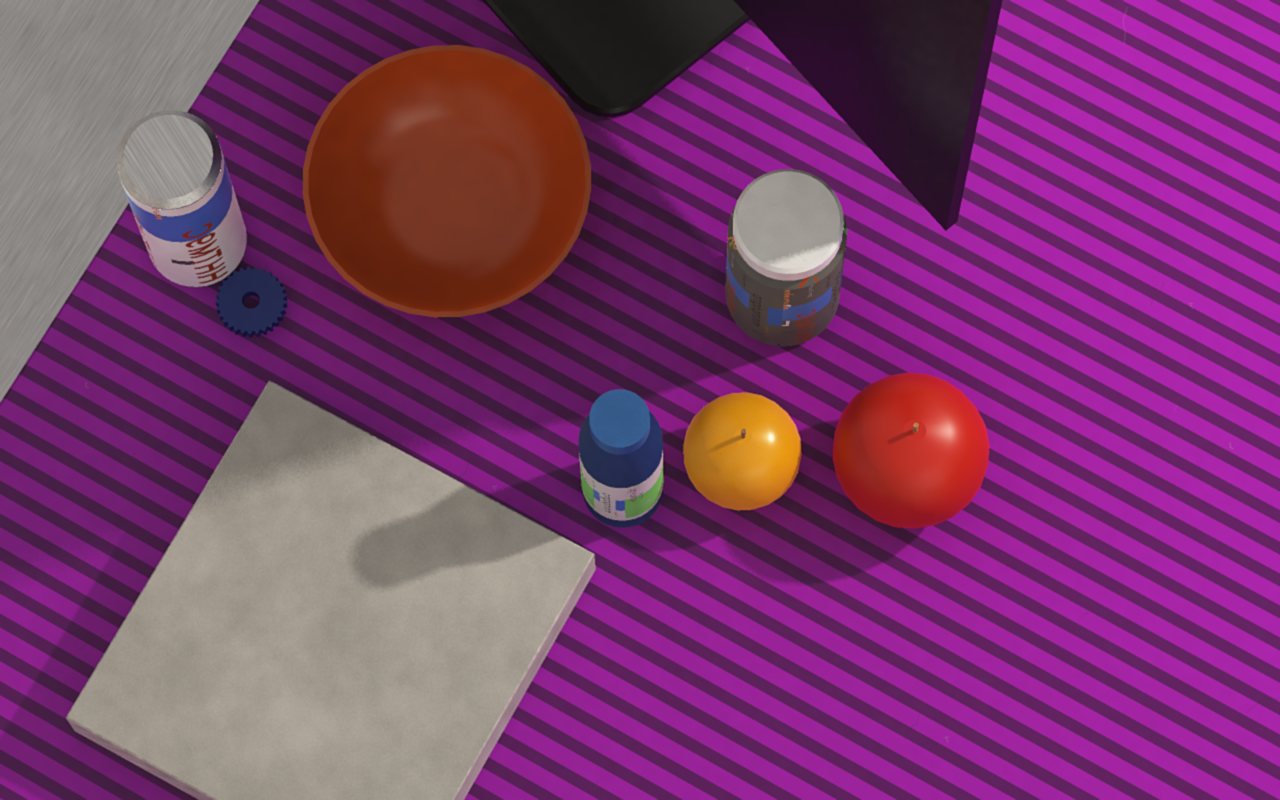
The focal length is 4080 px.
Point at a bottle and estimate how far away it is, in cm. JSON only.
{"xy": [621, 460], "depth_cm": 203.4}
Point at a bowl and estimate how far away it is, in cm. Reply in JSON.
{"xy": [446, 181], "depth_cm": 218.9}
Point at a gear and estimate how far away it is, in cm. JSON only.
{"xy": [247, 288], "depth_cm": 216.9}
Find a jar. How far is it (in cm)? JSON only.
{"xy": [785, 257], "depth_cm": 205.0}
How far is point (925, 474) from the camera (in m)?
2.072
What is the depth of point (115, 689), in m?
2.080
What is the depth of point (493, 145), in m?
2.194
